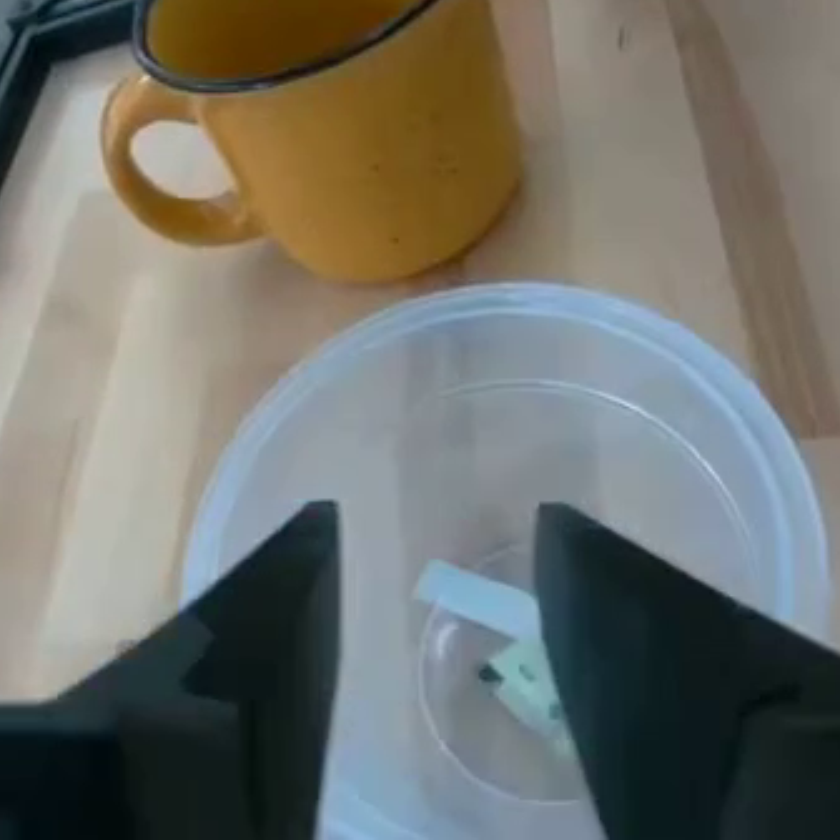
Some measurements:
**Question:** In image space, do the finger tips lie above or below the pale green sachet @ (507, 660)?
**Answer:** above

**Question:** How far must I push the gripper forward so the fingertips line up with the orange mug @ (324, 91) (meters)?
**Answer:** approx. 0.130 meters

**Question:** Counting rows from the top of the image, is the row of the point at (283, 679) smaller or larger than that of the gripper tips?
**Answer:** larger

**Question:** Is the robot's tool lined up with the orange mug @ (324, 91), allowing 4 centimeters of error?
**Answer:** no

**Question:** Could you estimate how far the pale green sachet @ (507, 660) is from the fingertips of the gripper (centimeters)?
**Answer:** approx. 10.1 centimeters

